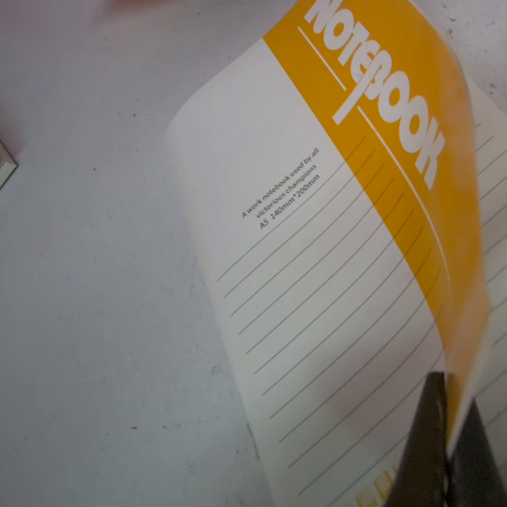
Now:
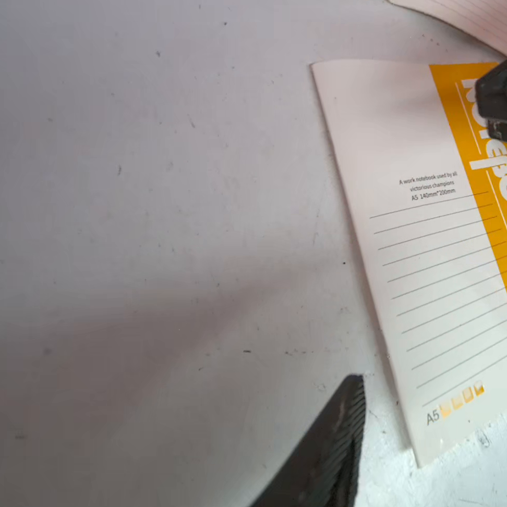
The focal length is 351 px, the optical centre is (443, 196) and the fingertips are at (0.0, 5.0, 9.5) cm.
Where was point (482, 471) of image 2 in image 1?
out of view
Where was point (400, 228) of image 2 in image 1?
[254, 273]
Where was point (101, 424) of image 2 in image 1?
out of view
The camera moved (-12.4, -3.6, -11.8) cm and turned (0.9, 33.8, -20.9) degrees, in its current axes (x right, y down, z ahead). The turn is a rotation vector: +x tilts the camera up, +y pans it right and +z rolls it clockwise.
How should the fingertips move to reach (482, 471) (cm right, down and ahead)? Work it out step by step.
Same point in image 1: out of view, so can't triangulate
Depth ≈ 17.7 cm
Right of the camera ≈ 2.0 cm
Down from the camera ≈ 13.0 cm
From the fingertips = (right, down, depth) − fingertips = (2.0, 13.0, 17.7) − (0.0, 5.0, 9.5) = (2.0, 8.0, 8.2) cm
Between the fingers? no
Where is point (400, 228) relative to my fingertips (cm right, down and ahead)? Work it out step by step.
Same point in image 1: (254, 273)
Lens distortion: small
With the camera's turn undone = (254, 273) rotated by (-0.9, -33.8, 20.9) degrees = (-260, 150)
Parallax in x = -260 − 400 = -660 px
Pixels from centre = -260 − 443 = -703 px
Depth = (focal length × move right − pixels from centre × move ahead) / parallax = (351 × (-12.4) − (-703) × (-11.8)) / (-660) = (-4352.4 − 8295.4) / (-660) = -12647.8 / (-660) = 19.2 cm
Right of the camera = (x − centre x) × depth / focal length = (400 − 443) × 19.2 / 351 = -2.4 cm
Down from the camera = (y − centre y) × depth / focal length = (228 − 196) × 19.2 / 351 = 1.8 cm
From the fingertips = (right, down, depth) − fingertips = (-2.4, 1.8, 19.2) − (0.0, 5.0, 9.5) = (-2.4, -3.2, 9.7) cm
Between the fingers? no
